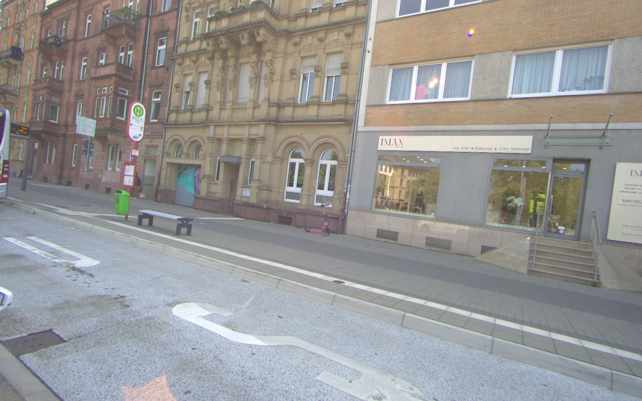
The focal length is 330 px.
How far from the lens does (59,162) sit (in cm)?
2844

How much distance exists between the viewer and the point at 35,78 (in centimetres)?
3259

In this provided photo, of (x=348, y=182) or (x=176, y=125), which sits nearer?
(x=348, y=182)

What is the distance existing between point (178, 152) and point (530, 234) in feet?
65.2

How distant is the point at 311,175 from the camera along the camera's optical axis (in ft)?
50.9

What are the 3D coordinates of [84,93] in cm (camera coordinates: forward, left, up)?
(2716, 1960, 919)

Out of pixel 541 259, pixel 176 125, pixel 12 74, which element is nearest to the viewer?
pixel 541 259

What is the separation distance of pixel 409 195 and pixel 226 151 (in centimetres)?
1041

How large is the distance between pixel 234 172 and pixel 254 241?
9611mm

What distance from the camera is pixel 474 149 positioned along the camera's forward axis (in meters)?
11.7

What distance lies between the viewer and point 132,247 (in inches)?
275

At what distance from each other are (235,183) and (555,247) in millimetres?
14948

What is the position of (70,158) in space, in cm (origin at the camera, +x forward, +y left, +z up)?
(2811, 2150, 416)

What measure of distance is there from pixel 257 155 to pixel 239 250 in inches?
382

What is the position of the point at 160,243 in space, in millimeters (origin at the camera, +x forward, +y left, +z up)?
(6901, 3386, -689)

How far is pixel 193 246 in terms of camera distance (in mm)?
7119

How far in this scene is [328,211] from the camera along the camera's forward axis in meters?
14.9

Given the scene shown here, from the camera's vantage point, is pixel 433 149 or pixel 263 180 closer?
pixel 433 149

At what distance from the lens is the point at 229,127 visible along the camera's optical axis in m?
17.8

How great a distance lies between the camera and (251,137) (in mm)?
16933

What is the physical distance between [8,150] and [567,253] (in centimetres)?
1693

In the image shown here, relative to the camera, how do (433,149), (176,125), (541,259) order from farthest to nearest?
(176,125) > (433,149) > (541,259)

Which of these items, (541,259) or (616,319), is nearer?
(616,319)
